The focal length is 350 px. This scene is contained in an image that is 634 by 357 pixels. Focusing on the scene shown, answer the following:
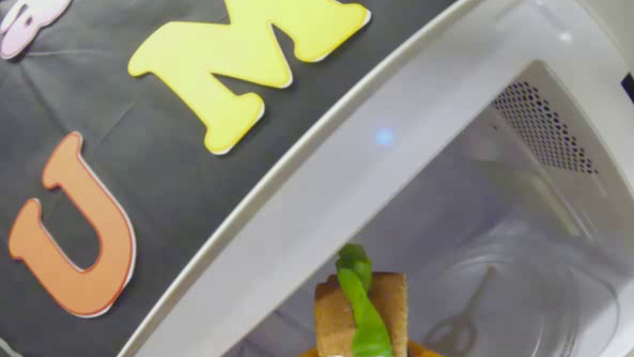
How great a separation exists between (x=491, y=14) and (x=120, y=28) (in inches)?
26.18

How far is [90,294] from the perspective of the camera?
1.633ft

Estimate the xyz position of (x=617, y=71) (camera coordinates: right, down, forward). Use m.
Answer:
(0.109, -0.050, 0.084)

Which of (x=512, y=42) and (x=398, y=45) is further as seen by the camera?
(x=398, y=45)

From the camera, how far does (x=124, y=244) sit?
20.44 inches

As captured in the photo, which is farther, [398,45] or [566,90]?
[398,45]

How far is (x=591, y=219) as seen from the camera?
14.8 centimetres

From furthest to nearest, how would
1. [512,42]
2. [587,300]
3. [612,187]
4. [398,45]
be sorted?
[398,45], [587,300], [612,187], [512,42]

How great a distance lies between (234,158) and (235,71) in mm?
159

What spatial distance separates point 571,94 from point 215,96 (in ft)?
1.653

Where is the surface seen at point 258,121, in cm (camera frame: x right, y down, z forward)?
(-9.1, -10.1, 51.6)

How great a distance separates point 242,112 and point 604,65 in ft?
1.594

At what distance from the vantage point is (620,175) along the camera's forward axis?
0.099 metres

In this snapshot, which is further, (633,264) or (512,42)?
(633,264)

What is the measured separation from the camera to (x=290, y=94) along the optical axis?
0.509m

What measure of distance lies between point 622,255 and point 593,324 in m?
0.057

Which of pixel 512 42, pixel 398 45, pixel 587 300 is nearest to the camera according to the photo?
pixel 512 42

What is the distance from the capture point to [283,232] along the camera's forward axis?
0.341 ft

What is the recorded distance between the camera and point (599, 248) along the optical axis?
0.163 metres

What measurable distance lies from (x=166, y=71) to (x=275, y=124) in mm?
227

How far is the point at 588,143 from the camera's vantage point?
105 mm

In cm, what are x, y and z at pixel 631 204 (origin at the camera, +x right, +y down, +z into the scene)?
(13.9, 0.9, 10.4)

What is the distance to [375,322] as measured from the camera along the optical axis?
0.337 feet
